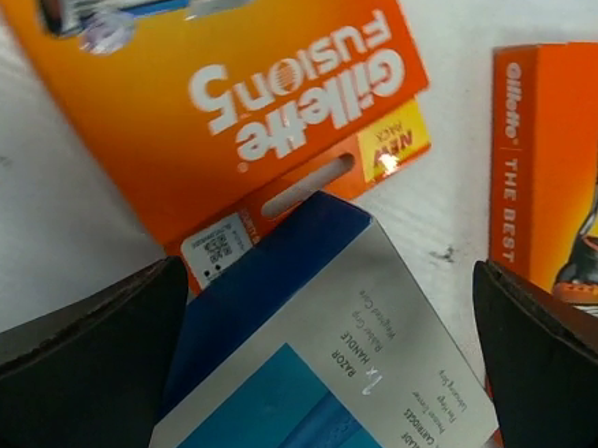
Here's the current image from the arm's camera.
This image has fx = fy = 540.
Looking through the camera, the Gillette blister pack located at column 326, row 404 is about 0.158 m away.
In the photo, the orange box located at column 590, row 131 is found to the right of the gripper.
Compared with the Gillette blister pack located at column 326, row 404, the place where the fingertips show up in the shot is higher.
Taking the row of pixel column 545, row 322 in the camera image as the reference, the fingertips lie above it.
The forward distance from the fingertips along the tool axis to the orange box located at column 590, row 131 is 0.078 m.
